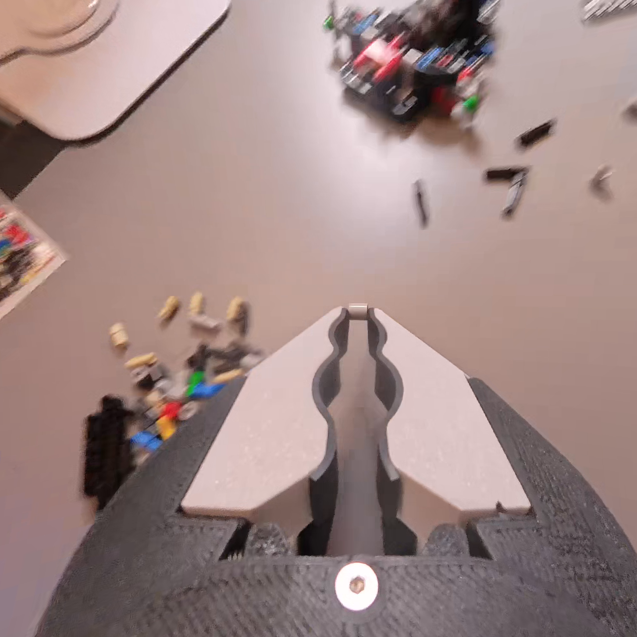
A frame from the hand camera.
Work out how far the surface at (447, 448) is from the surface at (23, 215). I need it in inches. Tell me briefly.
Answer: It's about 11.6 inches.
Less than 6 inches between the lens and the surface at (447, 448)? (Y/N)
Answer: Y.
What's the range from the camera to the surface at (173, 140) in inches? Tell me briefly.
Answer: Close to 10.0 inches.
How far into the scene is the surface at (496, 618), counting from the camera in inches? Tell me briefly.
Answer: 1.6 inches from the camera.
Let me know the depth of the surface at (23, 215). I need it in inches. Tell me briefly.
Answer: About 10.0 inches from the camera.
